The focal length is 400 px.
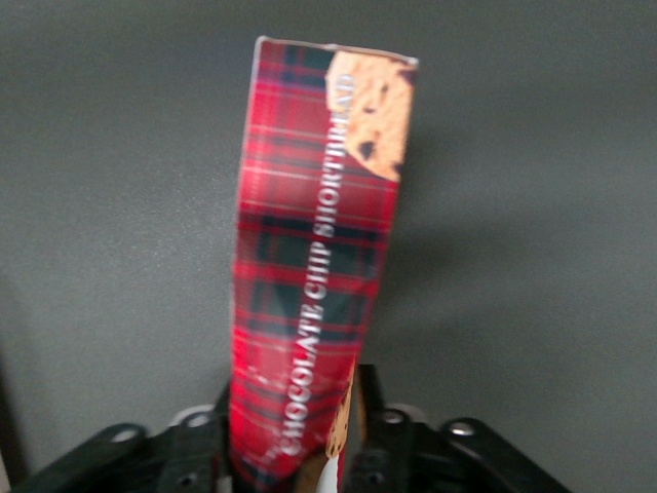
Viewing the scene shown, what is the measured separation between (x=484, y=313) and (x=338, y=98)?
0.116m

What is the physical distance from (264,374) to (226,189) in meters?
0.089

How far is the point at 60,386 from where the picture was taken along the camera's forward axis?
159 mm

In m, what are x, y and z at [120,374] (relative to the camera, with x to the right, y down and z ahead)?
(-0.085, 0.049, 0.159)

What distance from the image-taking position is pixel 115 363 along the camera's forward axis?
0.521ft

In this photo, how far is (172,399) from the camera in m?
0.161

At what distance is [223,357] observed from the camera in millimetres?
162

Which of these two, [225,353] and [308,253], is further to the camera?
[225,353]

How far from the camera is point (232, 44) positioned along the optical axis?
155 millimetres

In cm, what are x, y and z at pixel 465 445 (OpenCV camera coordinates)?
(3.4, 4.9, 9.9)

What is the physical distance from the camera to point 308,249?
8.7cm

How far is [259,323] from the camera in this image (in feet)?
0.293

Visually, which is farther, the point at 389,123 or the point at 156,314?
the point at 156,314

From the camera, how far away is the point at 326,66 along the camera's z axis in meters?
0.085

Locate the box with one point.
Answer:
(319, 258)

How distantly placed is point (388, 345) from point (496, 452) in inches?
2.76

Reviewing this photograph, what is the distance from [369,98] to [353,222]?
0.027m
